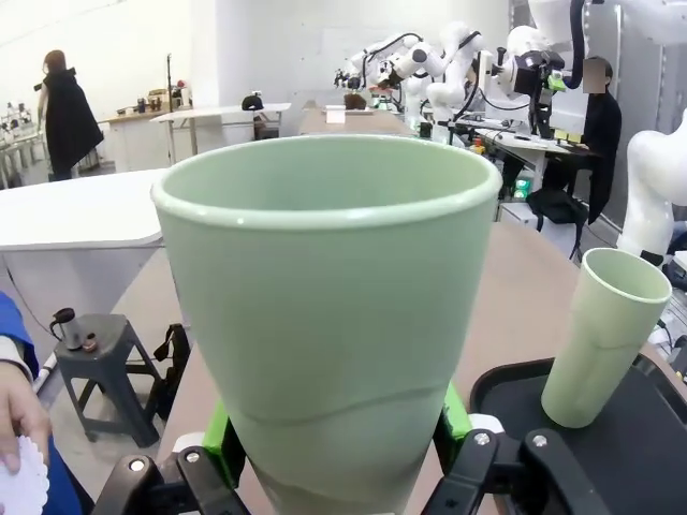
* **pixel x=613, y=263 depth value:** 292 mm
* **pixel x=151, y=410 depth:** 1297 mm
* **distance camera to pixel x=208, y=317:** 66 mm
